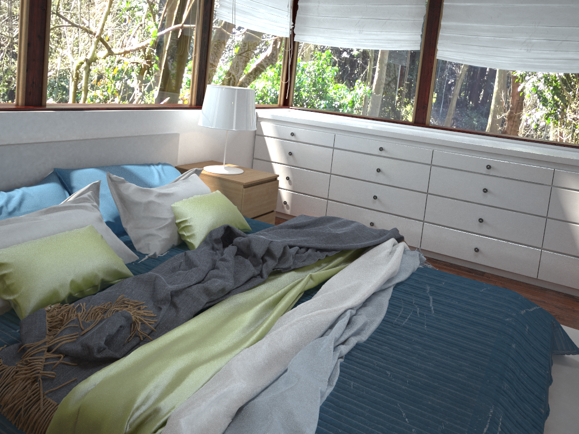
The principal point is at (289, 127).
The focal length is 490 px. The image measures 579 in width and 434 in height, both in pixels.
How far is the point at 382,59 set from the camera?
14.6ft

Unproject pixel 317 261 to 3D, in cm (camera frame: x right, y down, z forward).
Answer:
(13, 62, 229)

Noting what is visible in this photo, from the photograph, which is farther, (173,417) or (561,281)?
(561,281)

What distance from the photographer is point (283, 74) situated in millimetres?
4882

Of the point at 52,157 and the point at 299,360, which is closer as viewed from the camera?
the point at 299,360

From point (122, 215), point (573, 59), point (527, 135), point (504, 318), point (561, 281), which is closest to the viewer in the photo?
point (504, 318)

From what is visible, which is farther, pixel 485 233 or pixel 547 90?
pixel 547 90

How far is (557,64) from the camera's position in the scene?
371 centimetres

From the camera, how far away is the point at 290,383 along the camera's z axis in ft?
4.45

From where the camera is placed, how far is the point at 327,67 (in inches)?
186

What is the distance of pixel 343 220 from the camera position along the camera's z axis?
277 cm

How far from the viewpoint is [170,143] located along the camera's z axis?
3.35m

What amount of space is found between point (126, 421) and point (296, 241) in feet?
4.14

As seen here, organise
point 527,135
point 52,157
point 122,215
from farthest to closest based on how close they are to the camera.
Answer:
point 527,135, point 52,157, point 122,215

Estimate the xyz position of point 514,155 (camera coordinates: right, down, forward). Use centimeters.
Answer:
(150, 19, 330)

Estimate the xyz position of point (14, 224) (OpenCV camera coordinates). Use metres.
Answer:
(-1.09, 0.39, 1.96)

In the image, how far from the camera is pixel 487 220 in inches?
134

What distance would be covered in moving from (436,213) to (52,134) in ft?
8.44

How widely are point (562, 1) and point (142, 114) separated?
3138mm

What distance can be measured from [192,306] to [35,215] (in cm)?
85

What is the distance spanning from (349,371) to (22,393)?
94 cm

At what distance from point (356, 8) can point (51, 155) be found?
2.92m

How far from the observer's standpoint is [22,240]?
6.21 ft
